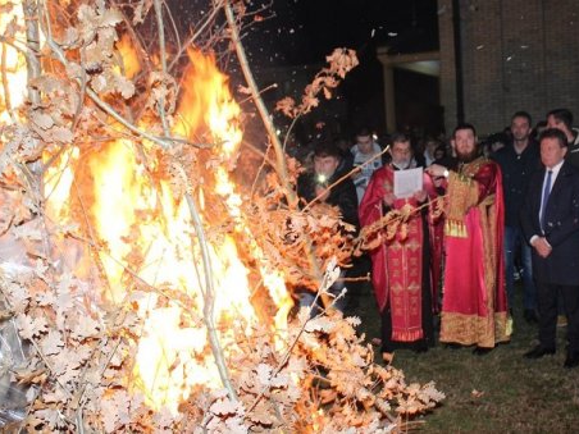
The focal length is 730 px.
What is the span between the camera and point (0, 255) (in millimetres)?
4328

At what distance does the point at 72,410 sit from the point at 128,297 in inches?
20.9

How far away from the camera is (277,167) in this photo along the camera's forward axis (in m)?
3.73

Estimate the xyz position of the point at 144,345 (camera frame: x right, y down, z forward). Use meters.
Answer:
(-0.78, 0.69, 3.95)

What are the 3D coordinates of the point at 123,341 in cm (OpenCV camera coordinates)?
(-73, 55, 324)

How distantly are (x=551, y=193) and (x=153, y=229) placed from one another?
3.84 m

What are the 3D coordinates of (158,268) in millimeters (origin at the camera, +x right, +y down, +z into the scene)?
(-639, 250, 3590)

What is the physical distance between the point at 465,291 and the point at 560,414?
179 centimetres

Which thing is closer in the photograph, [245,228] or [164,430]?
[164,430]

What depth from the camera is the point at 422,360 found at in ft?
22.1

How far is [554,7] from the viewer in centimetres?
1738

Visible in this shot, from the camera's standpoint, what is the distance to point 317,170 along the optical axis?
23.0ft

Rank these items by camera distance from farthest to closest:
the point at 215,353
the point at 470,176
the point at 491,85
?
the point at 491,85 > the point at 470,176 > the point at 215,353

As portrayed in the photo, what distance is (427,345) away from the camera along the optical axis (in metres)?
7.05

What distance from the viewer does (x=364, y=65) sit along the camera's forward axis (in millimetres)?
33132

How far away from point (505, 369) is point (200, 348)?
338 centimetres

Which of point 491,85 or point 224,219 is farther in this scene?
point 491,85

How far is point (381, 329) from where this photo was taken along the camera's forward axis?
25.3 feet

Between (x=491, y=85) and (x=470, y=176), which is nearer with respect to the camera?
(x=470, y=176)

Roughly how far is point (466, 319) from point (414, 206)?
118cm

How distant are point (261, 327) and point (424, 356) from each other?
12.2ft

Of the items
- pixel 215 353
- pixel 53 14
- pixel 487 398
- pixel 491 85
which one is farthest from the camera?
pixel 491 85

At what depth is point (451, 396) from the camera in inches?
228
